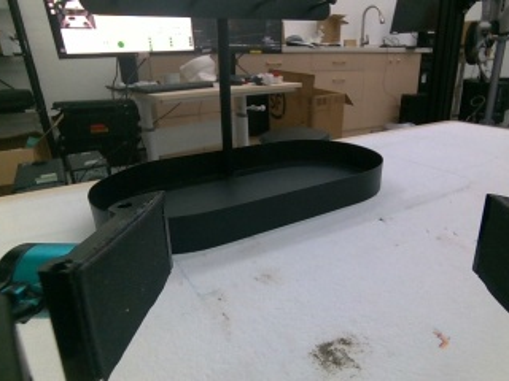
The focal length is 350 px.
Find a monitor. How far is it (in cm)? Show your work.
Pixel: (89, 35)
Edge pixels: (51, 29), (191, 29)
Apparent span = 191 − 51 = 140 px
Real span ≈ 59.4 cm
Depth = focal length × real span ÷ apparent span = 350 × 59.4 ÷ 140 = 148.5 cm
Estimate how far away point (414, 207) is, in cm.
33.3
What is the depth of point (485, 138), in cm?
58.3
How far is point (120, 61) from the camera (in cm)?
164.6
